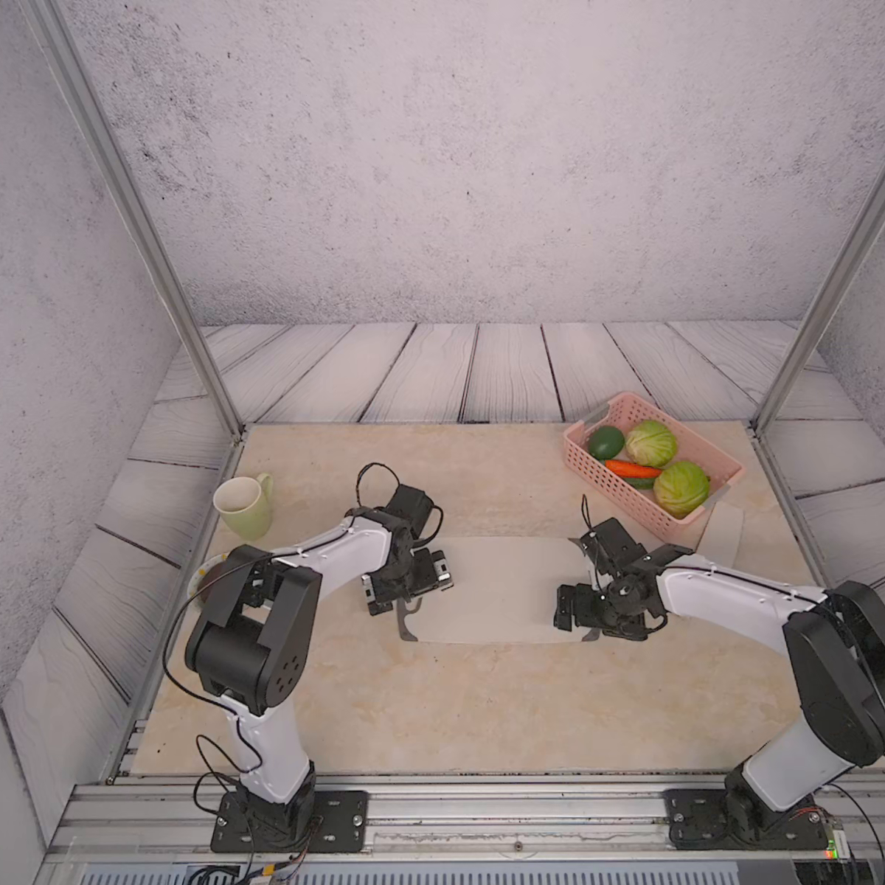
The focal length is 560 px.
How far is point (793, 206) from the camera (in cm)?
91.5
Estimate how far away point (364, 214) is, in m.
0.926
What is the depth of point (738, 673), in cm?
88.3
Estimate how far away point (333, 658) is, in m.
0.905
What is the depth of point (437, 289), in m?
1.025
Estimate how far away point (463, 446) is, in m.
1.205
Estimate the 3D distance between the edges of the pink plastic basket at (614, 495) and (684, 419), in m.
0.232
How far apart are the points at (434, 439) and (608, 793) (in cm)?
73.4
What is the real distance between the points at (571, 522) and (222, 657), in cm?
71.2
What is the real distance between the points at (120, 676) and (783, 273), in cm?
131.3
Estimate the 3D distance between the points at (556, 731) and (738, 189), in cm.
89.4
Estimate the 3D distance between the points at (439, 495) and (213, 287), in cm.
57.2
